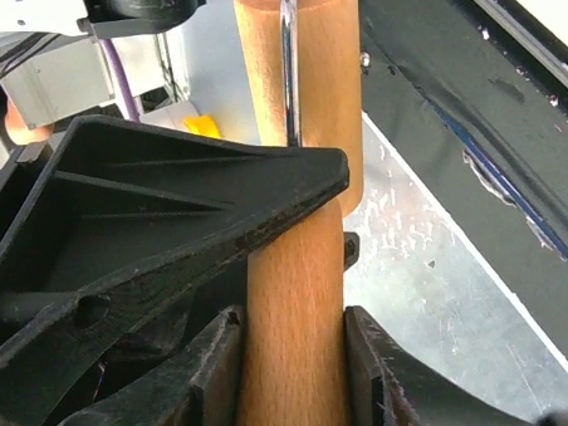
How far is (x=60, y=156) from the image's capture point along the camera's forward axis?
15.3 cm

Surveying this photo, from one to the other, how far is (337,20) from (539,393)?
28.9cm

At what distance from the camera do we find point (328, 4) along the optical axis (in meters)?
0.168

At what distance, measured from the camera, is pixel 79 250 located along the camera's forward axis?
14.6 cm

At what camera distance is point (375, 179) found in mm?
430

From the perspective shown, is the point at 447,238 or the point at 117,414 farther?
the point at 447,238

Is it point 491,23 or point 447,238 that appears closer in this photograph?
point 491,23

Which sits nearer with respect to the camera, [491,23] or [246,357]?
[246,357]

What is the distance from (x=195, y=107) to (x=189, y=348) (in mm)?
810

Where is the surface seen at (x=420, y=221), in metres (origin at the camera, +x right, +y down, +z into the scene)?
(0.099, 0.007, 0.392)

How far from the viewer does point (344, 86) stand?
188mm

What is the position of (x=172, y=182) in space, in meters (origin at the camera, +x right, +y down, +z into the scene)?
(-0.032, -0.009, 0.160)

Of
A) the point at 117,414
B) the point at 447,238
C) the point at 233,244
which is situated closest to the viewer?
the point at 117,414

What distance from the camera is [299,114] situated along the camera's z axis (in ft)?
0.616

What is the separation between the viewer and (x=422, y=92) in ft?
1.083

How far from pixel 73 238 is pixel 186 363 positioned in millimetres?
70

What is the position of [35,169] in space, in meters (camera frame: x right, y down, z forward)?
(-0.072, -0.013, 0.160)

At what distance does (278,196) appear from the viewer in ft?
0.486

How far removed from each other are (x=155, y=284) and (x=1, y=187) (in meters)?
0.057

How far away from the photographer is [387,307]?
1.684ft

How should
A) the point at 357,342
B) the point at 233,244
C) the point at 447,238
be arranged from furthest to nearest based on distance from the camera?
the point at 447,238 > the point at 233,244 > the point at 357,342

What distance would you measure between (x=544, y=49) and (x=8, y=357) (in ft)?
0.788

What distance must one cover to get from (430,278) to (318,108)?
0.858 ft
